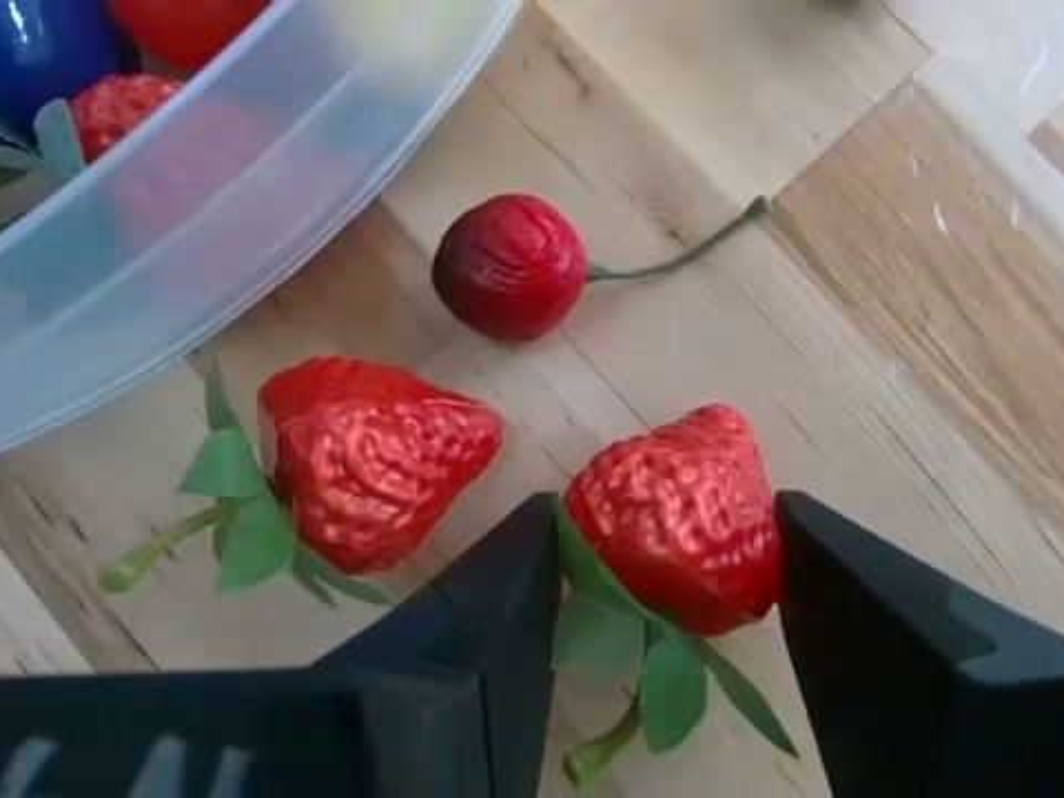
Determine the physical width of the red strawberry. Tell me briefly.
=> The estimated width of the red strawberry is 2.4cm.
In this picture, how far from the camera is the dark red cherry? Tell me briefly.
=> The camera is separated from the dark red cherry by 10.5cm.
